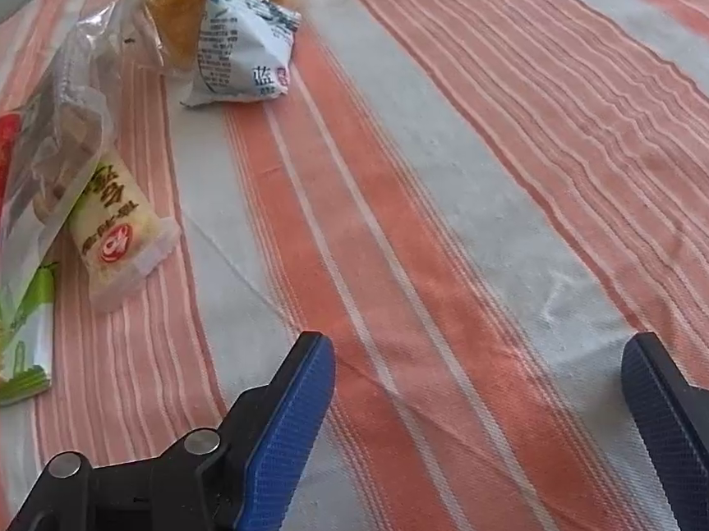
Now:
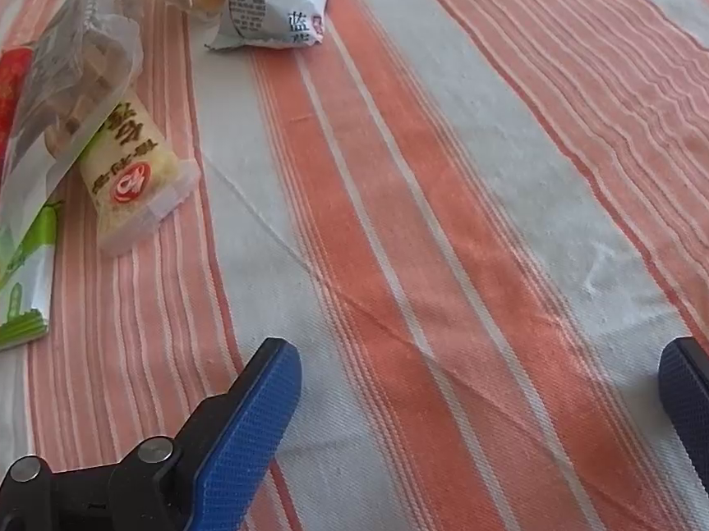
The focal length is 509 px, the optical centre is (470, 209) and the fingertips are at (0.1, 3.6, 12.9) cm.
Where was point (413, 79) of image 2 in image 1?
[374, 122]
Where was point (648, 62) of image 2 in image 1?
[607, 83]
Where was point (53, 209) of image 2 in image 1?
[49, 270]
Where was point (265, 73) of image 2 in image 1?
[237, 127]
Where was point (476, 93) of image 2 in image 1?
[434, 132]
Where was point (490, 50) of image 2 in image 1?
[448, 86]
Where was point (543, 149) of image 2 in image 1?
[500, 182]
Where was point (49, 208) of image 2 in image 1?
[45, 268]
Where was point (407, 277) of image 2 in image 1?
[372, 318]
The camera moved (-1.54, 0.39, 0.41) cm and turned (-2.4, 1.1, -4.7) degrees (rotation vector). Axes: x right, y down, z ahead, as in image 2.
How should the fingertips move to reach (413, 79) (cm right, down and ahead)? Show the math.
In image 1: (374, 122)
Lens distortion: small
Without the rotation = (374, 122) rotated by (2.4, -1.1, 4.7) degrees = (371, 91)
Parallax in x = 371 - 413 = -42 px
Pixels from centre = 371 - 470 = -99 px
Depth = (focal length × move right - pixels from centre × move ahead) / parallax = (509 × (-1.54) - (-99) × 0.41) / (-42) = (-783.86 - (-40.59)) / (-42) = -743.27 / (-42) = 17.7 cm
Right of the camera ≈ -2.0 cm
Down from the camera ≈ -4.7 cm
Offset = (right, down, depth) - fingertips = (-2.0, -4.7, 17.7) - (0.1, 3.6, 12.9) = (-2.1, -8.3, 4.8) cm
If I closed now, would that point be between the fingertips? no
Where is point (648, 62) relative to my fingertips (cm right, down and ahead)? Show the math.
In image 1: (607, 83)
Lens distortion: too large to triangulate
Depth by eye ≈ 17.7 cm
Right of the camera ≈ 6.7 cm
Down from the camera ≈ -5.5 cm
Offset = (right, down, depth) - fingertips = (6.7, -5.5, 17.7) - (0.1, 3.6, 12.9) = (6.6, -9.1, 4.8) cm
If I closed now, would that point be between the fingertips? no
